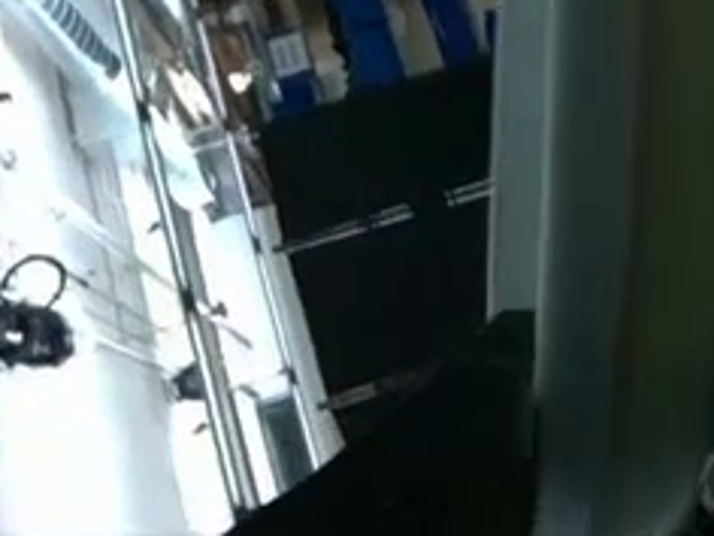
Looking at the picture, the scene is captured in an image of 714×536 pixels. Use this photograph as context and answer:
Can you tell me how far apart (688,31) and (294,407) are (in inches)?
193.62

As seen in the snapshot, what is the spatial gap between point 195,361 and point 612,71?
4978mm

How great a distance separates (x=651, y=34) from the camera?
0.08 meters

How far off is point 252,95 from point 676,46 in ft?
16.91

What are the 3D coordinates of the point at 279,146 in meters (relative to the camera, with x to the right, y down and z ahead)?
(-0.368, -0.621, 5.120)

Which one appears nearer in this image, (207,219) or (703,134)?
(703,134)

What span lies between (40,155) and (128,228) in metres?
0.65

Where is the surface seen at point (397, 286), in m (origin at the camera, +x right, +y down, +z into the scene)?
(0.217, 0.083, 4.859)

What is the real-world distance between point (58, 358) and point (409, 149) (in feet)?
6.21

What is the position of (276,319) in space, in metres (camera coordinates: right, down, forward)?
(-0.362, 0.242, 4.998)

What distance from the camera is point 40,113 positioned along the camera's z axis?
4632 mm

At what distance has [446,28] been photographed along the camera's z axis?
16.993 ft

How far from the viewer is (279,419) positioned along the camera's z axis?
494.3cm

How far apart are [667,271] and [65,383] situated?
14.327ft

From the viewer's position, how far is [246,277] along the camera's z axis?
5.09 metres

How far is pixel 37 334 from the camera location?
4011 mm

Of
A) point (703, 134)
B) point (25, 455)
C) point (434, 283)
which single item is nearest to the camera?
point (703, 134)

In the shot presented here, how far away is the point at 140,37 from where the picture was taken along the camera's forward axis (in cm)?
487.8

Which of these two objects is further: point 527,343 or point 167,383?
point 167,383

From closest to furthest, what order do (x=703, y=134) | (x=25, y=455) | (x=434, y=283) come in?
(x=703, y=134) → (x=25, y=455) → (x=434, y=283)

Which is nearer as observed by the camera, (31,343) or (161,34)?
(31,343)

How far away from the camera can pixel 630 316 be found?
0.08m

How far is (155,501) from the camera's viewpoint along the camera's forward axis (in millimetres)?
4682
